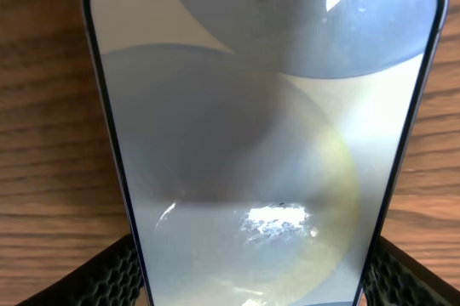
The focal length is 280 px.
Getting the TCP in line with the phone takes 0 centimetres to the right and 6 centimetres up.
